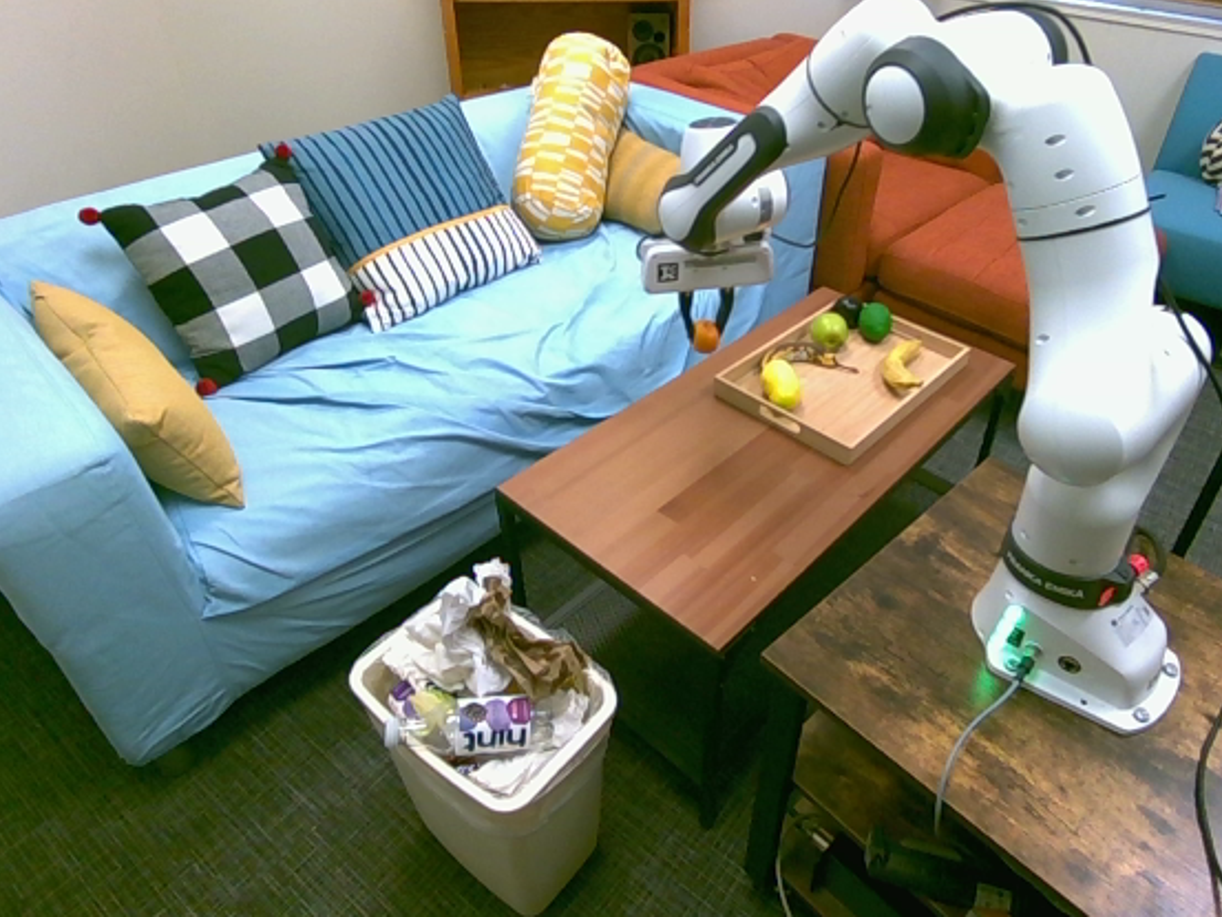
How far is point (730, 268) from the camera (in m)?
1.307
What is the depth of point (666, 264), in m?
1.283
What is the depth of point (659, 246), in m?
1.276
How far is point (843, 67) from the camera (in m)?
0.889
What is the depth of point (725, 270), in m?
1.307
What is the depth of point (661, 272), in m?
1.288
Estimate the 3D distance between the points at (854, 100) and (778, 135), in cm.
9.2
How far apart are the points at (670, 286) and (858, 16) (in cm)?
51.9
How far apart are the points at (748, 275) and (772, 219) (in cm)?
16.7
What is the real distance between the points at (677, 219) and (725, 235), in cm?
6.7
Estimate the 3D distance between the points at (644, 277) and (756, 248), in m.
0.170
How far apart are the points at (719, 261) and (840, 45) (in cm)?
45.4
